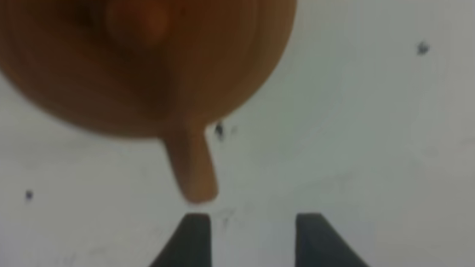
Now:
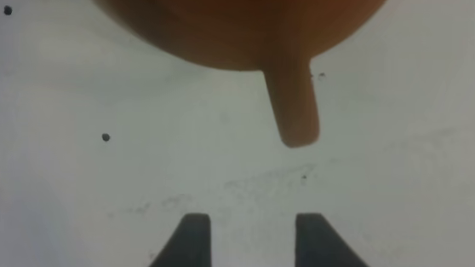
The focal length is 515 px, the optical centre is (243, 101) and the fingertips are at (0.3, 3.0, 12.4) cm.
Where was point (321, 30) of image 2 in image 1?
[208, 106]
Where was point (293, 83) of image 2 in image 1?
[188, 151]
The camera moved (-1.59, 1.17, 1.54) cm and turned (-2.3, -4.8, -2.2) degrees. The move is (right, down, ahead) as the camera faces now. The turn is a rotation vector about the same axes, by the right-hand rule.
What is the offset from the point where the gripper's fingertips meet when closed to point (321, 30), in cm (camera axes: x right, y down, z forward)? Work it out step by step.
Match in image 1: (208, 106)
Lens distortion: small
Without the rotation = (208, 106) rotated by (2.3, 4.8, 2.2) degrees = (251, 85)
Disparity in x = 251 − 321 = -70 px
Pixels from centre = 251 − 243 = 8 px
Depth = (focal length × move right − pixels from centre × move ahead) / disparity = (515 × (-1.59) − 8 × 1.54) / (-70) = (-818.85 − 12.32) / (-70) = -831.17 / (-70) = 11.9 cm
Right of the camera = (x − centre x) × depth / focal length = (321 − 243) × 11.9 / 515 = 1.8 cm
Down from the camera = (y − centre y) × depth / focal length = (30 − 101) × 11.9 / 515 = -1.6 cm
Offset = (right, down, depth) − fingertips = (1.8, -1.6, 11.9) − (0.3, 3.0, 12.4) = (1.5, -4.6, -0.5) cm
Between the fingers? no
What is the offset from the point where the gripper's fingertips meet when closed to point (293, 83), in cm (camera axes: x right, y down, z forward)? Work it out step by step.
Match in image 1: (188, 151)
Lens distortion: small
Without the rotation = (188, 151) rotated by (2.3, 4.8, 2.2) degrees = (230, 129)
Disparity in x = 230 − 293 = -63 px
Pixels from centre = 230 − 243 = -13 px
Depth = (focal length × move right − pixels from centre × move ahead) / disparity = (515 × (-1.59) − (-13) × 1.54) / (-63) = (-818.85 − (-20.02)) / (-63) = -798.83 / (-63) = 12.7 cm
Right of the camera = (x − centre x) × depth / focal length = (293 − 243) × 12.7 / 515 = 1.2 cm
Down from the camera = (y − centre y) × depth / focal length = (83 − 101) × 12.7 / 515 = -0.4 cm
Offset = (right, down, depth) − fingertips = (1.2, -0.4, 12.7) − (0.3, 3.0, 12.4) = (0.9, -3.4, 0.3) cm
Between the fingers? no
